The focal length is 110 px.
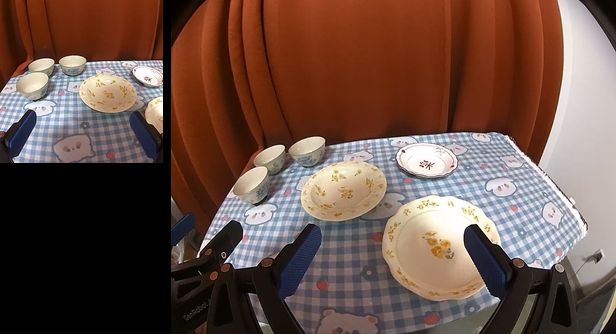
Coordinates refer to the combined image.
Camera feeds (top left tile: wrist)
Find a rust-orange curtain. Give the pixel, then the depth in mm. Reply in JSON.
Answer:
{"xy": [81, 5], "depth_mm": 444}

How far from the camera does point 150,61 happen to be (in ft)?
2.047

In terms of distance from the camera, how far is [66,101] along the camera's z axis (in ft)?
1.312

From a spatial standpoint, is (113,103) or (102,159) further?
(113,103)

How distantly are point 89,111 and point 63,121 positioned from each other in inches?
3.59

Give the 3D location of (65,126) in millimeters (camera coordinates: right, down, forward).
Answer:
(-46, 133, 315)

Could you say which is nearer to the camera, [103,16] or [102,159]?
[102,159]

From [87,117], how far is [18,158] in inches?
9.69

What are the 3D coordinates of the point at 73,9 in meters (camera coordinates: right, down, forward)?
(-0.041, -0.339, 0.453)

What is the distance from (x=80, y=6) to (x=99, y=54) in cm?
28.3

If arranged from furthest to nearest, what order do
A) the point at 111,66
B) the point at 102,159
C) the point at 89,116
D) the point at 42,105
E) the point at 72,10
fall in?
the point at 111,66
the point at 72,10
the point at 42,105
the point at 89,116
the point at 102,159

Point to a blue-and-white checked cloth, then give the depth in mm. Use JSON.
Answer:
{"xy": [74, 126], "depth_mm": 316}

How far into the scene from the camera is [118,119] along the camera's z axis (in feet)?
1.081

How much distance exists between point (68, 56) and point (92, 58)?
0.502 ft

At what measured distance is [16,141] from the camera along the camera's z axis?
6.7 cm

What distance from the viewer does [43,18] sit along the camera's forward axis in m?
0.451

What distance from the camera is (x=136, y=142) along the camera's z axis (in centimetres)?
25.6

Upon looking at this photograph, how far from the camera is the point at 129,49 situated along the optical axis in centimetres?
60.7

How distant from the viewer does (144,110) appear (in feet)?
1.134
